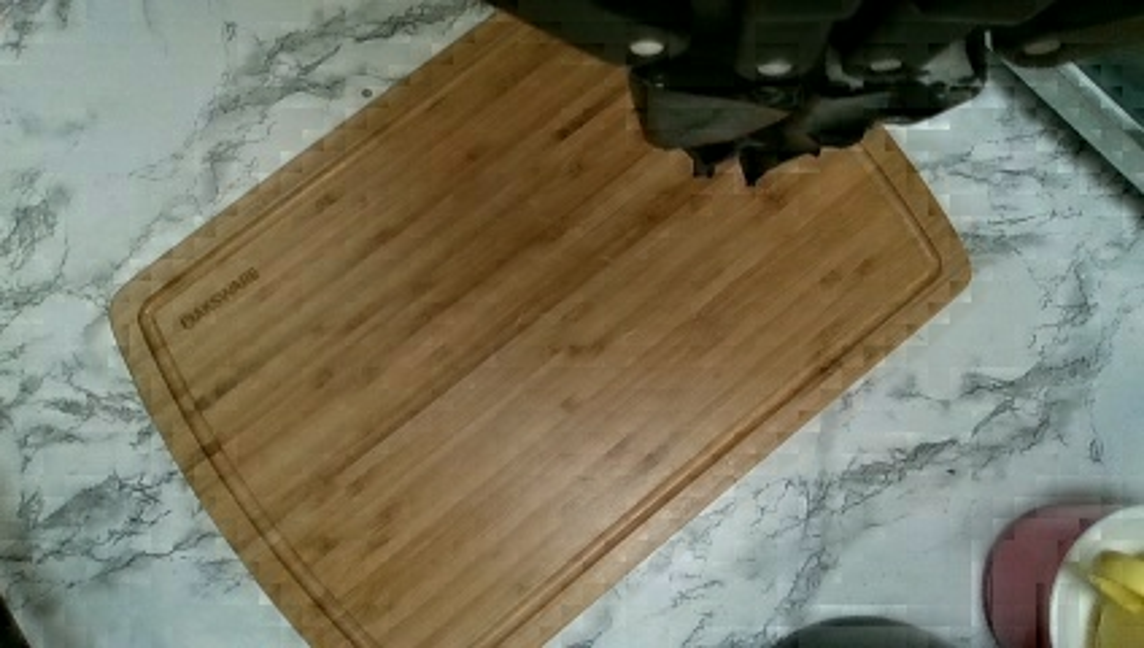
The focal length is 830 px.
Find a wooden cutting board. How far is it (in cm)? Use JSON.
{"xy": [540, 352], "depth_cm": 45.5}
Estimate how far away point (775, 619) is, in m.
0.436
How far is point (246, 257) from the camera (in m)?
0.470
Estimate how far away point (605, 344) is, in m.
0.456
